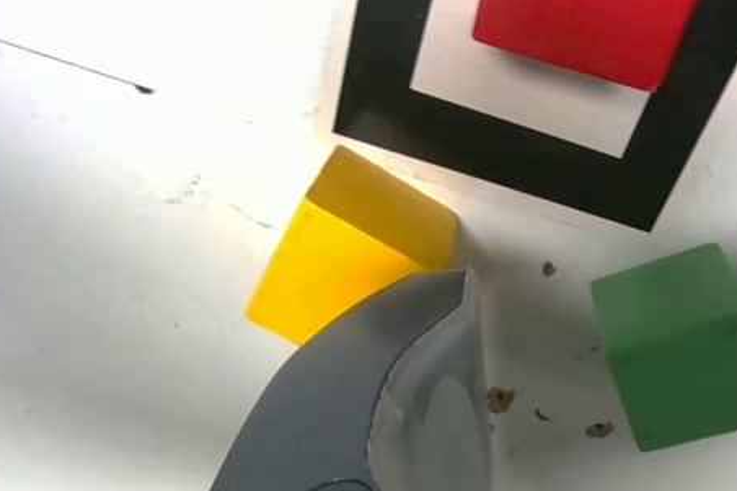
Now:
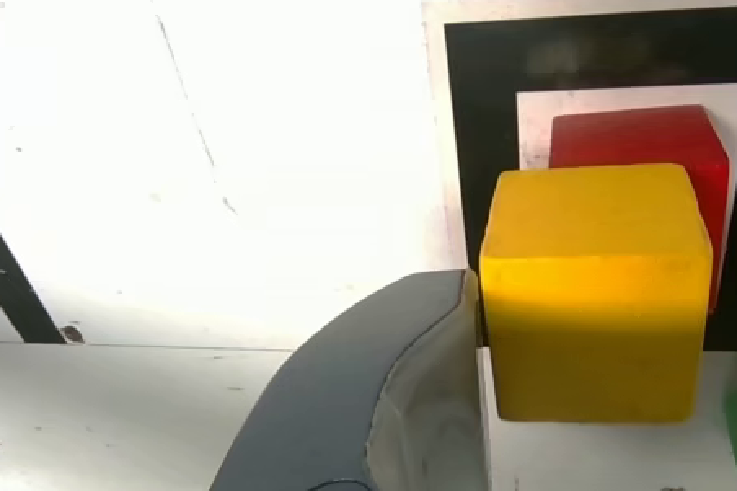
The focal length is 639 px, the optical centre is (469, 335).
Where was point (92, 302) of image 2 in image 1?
out of view
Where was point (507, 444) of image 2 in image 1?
hidden
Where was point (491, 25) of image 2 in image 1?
out of view
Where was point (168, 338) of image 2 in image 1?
out of view
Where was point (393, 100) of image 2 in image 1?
out of view
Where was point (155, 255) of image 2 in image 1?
out of view
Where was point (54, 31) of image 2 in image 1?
out of view
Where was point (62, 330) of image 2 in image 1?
out of view
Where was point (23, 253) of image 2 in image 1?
out of view
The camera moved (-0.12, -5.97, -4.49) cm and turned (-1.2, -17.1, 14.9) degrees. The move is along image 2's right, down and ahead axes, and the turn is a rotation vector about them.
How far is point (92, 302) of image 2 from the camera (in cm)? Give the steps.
Same point in image 1: out of view, so can't triangulate
Depth by eye ≈ 24.0 cm
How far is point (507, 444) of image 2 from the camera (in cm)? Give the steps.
Same point in image 1: hidden, so can't triangulate
Depth by eye ≈ 25.6 cm
